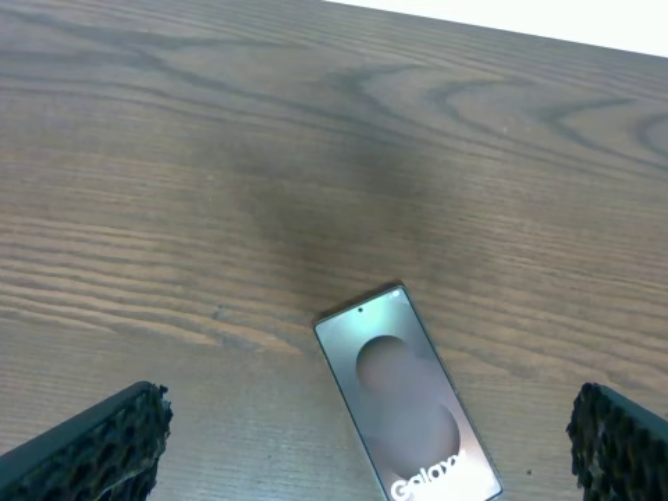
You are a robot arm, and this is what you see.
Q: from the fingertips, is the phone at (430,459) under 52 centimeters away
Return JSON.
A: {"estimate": true}
